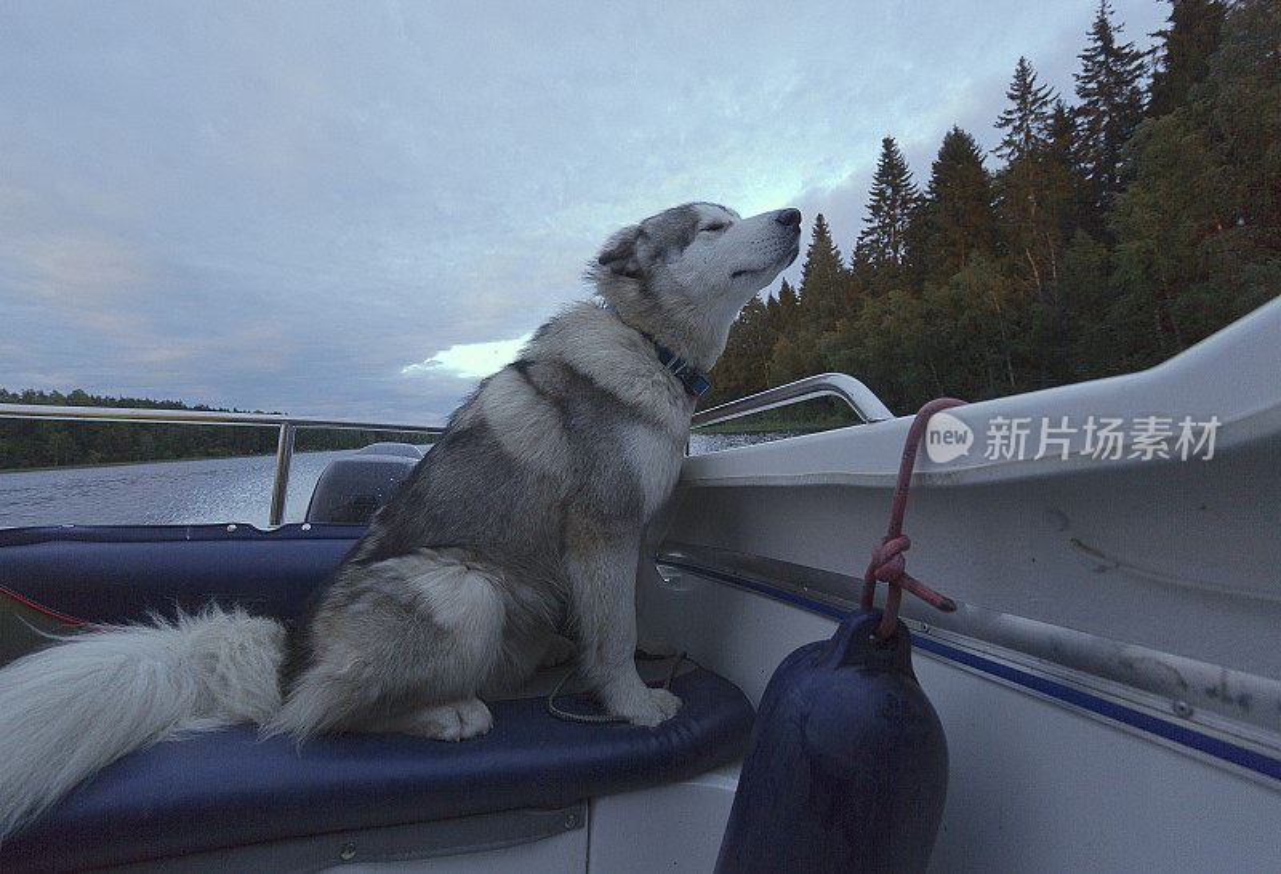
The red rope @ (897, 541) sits 67.8 centimetres from the camera.
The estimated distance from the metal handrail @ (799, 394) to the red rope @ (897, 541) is 70.9 centimetres.
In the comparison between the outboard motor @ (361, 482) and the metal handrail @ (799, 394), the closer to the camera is the metal handrail.
